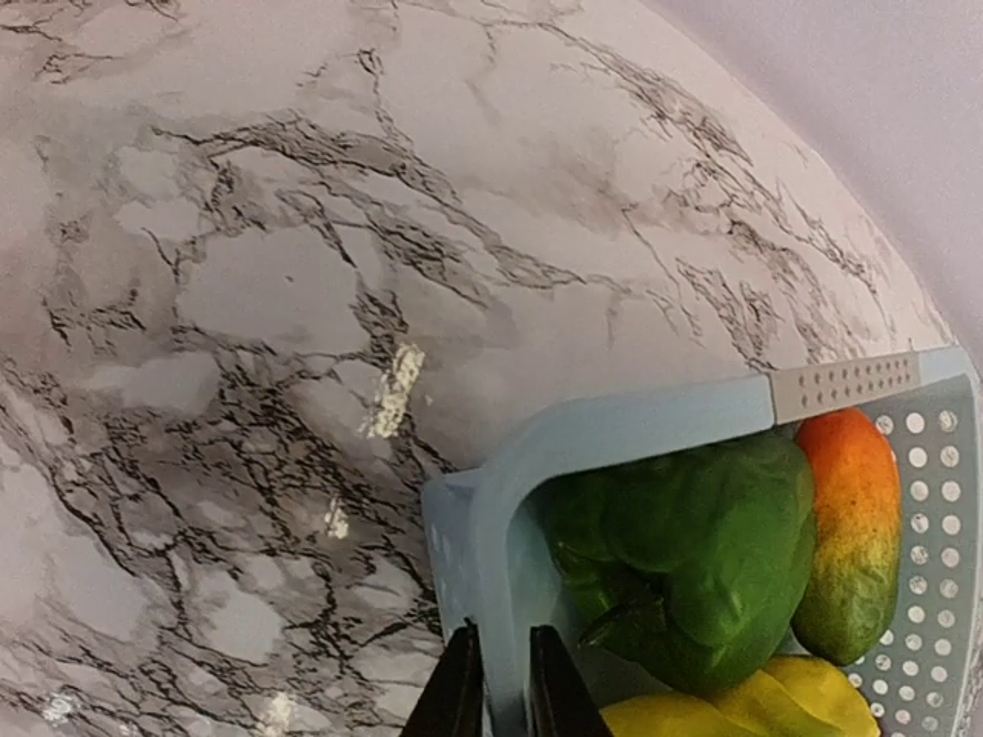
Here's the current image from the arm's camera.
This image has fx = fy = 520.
From the camera's own point of view, is the green pepper near (x=684, y=548) toward its right or left?
right

If the orange-green fruit near (x=845, y=613) stays put and the green pepper near (x=684, y=548) is nudged so they separate, which way is the green pepper near (x=684, y=548) nudged, left or right, as the camera sees it?
left

If x were measured leftward from the right edge, which of the orange-green fruit near (x=845, y=613) and the image centre would have the higher x, the object or the centre?
the centre

